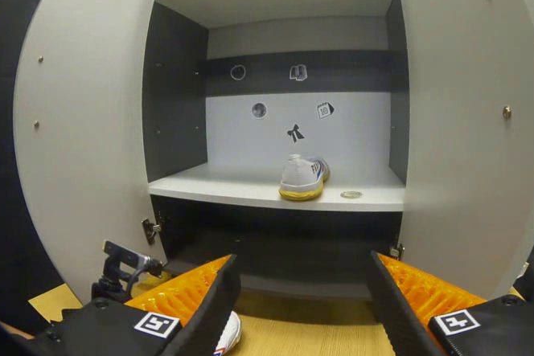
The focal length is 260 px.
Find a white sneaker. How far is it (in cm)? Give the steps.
Position in the image: (306, 172)
Opposite edges: (281, 175), (324, 181)
Span in the image = √((324 − 281)² + (181 − 175)²) = 43 px
Actual span ≈ 6.6 cm
Depth = focal length × actual span ÷ span in the image = 260 × 6.6 ÷ 43 = 39.9 cm
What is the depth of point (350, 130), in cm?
60.7
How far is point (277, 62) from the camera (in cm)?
60.2
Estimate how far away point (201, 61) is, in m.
0.602
